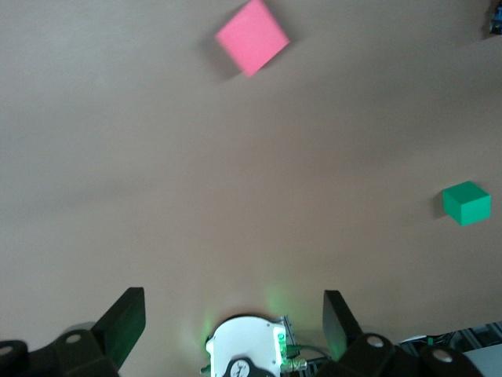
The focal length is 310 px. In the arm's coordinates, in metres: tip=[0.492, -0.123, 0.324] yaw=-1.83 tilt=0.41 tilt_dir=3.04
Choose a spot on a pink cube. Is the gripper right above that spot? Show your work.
Pink cube: pixel (252, 37)
Where the gripper would land: (230, 129)
Error right in the image ≈ 0.030 m
Error up in the image ≈ 0.125 m
Image right, in the arm's axes = (cos(yaw), sin(yaw)) = (cos(-1.83), sin(-1.83)) = (-0.256, -0.967)
Image up, in the arm's axes = (-sin(yaw), cos(yaw)) = (0.967, -0.256)
Move = error right · image right + error up · image up = 0.030 · (-0.256, -0.967) + 0.125 · (0.967, -0.256) = (0.113, -0.061) m
Goal = tip + move = (0.492, -0.123) + (0.113, -0.061) = (0.605, -0.184) m
Length of the move = √(0.113² + (-0.061)²) = 0.128 m
Lined up (within 0.02 m)? 0.128 ≥ 0.02, so no
